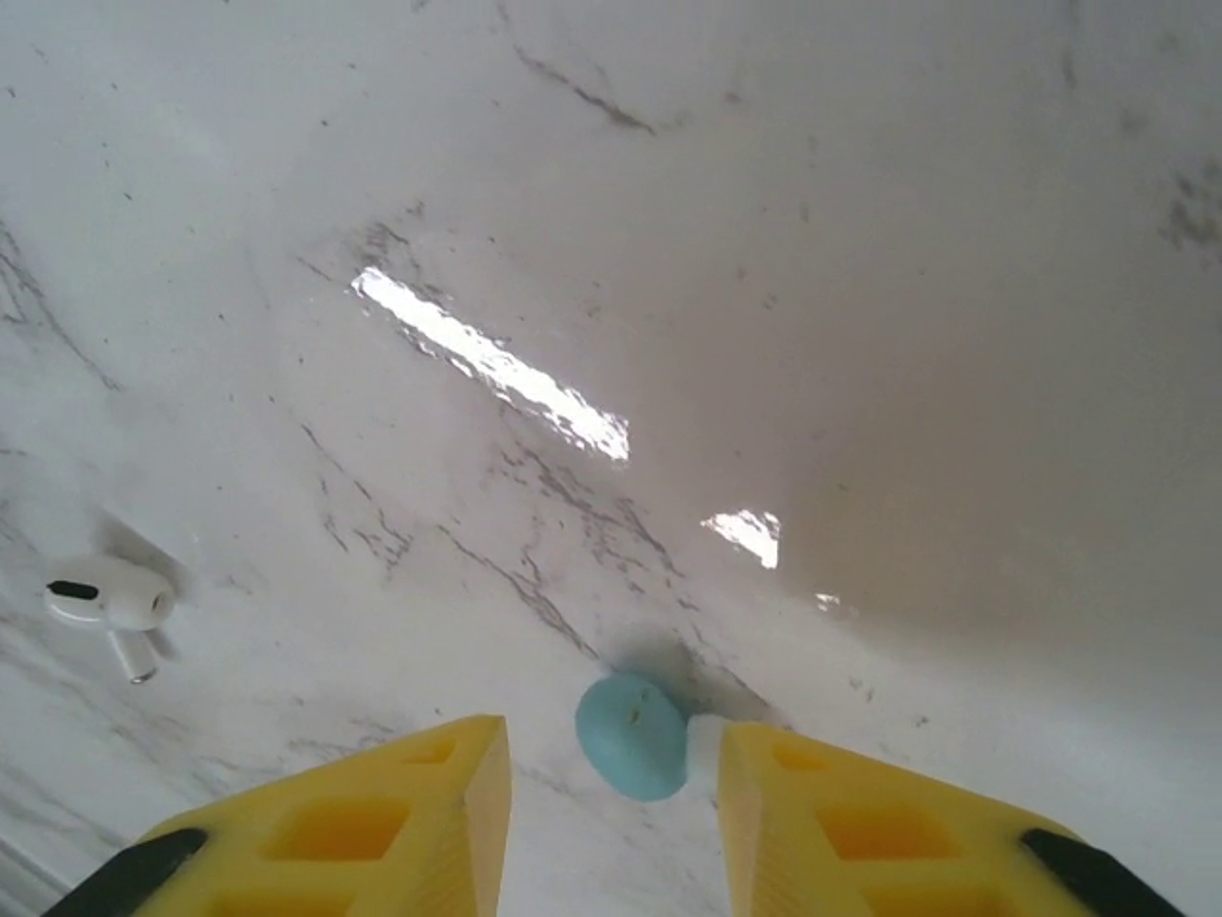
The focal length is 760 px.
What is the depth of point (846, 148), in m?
0.08
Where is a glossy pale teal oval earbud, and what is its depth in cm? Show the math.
Position in the image: (631, 726)
Opposite edges: (593, 685), (677, 789)
Apparent size = √((677 − 593)² + (789 − 685)²) = 134 px
True size ≈ 2.0 cm
Distance = focal length × true size / apparent size = 760 × 2.0 / 134 = 11.3 cm
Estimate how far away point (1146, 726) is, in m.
0.10
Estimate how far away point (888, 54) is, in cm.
7.6
